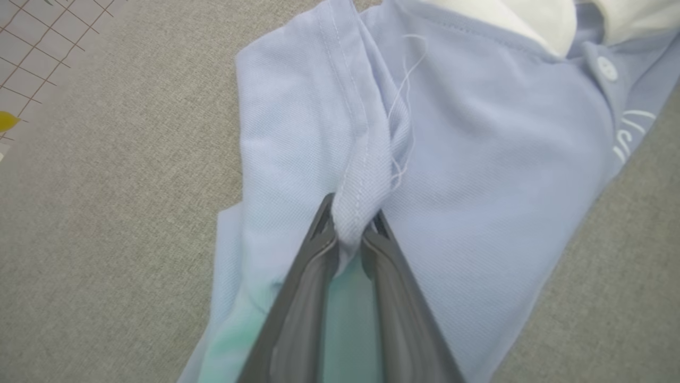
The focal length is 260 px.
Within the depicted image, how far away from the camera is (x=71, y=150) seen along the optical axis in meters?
0.163

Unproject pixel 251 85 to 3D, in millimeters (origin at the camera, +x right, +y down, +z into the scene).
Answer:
(-46, -51, 137)

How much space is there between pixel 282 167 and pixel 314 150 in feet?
0.052

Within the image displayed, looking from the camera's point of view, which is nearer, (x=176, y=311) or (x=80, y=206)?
(x=176, y=311)

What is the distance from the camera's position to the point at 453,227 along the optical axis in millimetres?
100

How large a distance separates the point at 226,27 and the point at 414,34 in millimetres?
126

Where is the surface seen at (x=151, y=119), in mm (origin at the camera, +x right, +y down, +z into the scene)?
(-117, -39, 159)

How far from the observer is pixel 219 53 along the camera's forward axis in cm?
16.5

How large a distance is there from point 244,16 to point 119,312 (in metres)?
0.191

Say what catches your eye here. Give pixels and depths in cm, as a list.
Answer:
- grey tabletop (106, 186): 15.0 cm
- light blue shirt (477, 175): 10.3 cm

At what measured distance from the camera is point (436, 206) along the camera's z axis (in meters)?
0.103

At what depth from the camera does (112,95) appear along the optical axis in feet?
0.559

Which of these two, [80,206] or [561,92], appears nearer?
[561,92]

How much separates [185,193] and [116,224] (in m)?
0.045

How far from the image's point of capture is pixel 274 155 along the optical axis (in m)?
0.119

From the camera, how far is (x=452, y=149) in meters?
0.108

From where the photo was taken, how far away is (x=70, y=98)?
0.178m

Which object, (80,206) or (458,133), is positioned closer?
(458,133)
